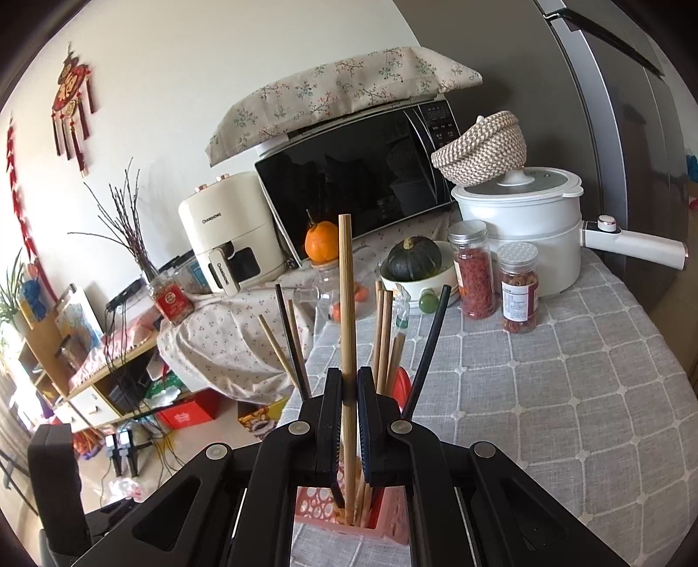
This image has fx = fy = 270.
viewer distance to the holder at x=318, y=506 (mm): 179
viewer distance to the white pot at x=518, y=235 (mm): 313
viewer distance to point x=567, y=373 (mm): 243
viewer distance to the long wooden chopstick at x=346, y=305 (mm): 124
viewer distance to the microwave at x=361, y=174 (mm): 508
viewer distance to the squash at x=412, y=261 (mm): 436
